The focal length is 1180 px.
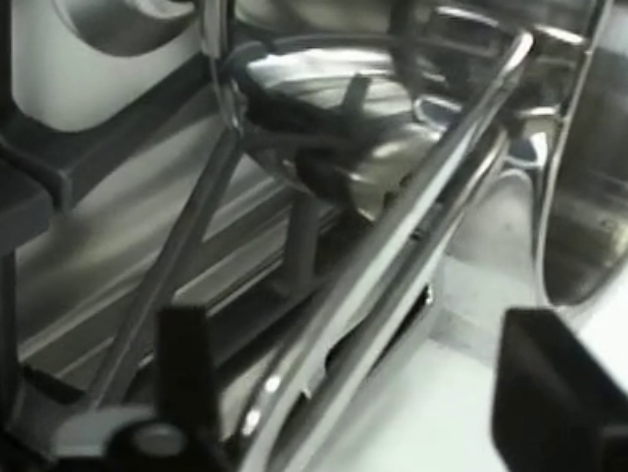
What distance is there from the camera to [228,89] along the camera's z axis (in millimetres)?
299

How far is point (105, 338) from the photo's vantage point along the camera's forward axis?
1.330ft

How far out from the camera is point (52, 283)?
0.381 m

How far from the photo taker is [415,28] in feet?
0.876

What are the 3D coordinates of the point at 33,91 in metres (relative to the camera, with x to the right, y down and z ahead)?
(-0.085, -0.044, 0.350)

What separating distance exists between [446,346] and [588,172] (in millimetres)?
197

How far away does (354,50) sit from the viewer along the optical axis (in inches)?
10.86

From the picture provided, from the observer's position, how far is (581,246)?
1.197 feet

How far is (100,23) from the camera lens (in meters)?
0.374

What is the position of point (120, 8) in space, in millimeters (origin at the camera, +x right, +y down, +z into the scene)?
(-62, -73, 376)

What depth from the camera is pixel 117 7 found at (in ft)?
1.234

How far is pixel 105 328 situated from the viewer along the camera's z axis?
406 millimetres

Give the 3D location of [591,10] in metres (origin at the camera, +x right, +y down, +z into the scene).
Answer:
(0.054, -0.044, 0.245)
